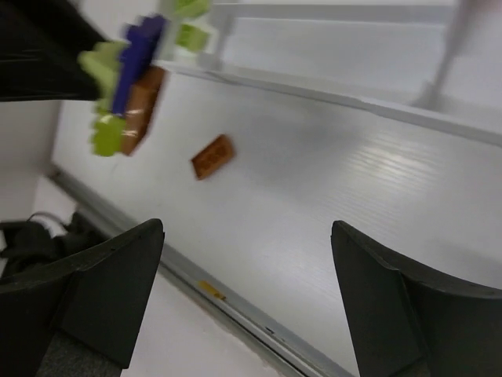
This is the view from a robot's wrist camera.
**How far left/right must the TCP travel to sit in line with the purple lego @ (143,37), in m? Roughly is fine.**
Just about 0.06m to the left.

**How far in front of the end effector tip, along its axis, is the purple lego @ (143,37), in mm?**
91mm or so.

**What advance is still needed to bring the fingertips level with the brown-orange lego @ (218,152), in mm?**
Close to 200mm.

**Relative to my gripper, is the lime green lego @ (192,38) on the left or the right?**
Should be left.

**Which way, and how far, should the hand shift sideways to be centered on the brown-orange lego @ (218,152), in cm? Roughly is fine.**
It comes to 5cm to the left.

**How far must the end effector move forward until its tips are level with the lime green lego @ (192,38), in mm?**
Approx. 327mm.

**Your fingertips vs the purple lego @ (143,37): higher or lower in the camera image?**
In the camera image, the fingertips appear lower than the purple lego @ (143,37).

